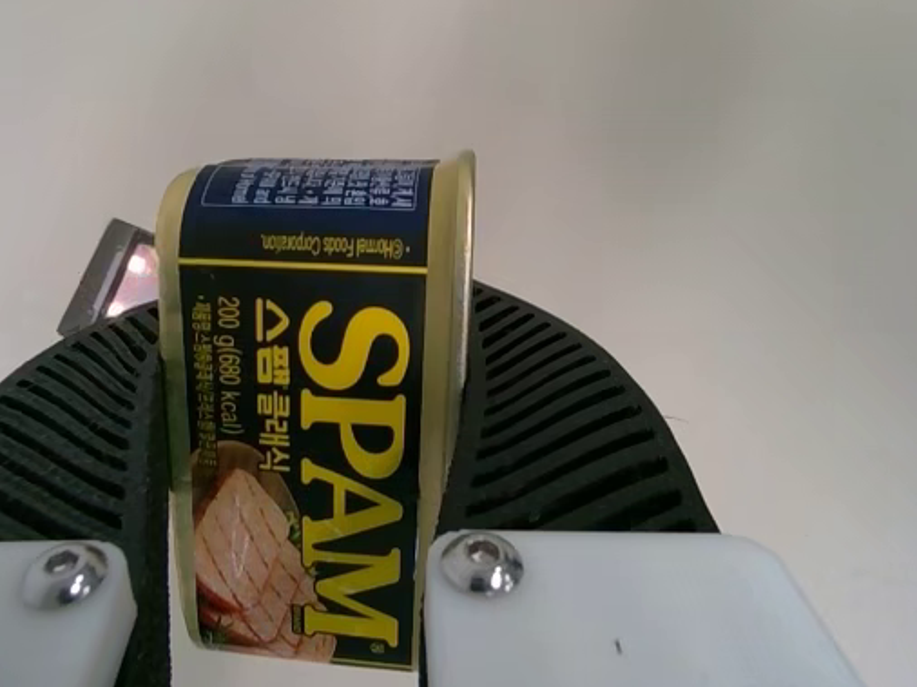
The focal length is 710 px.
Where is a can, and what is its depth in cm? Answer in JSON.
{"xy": [316, 276], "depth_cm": 10.4}
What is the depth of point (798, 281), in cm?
26.9
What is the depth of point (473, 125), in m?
0.320
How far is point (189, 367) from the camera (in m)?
0.110
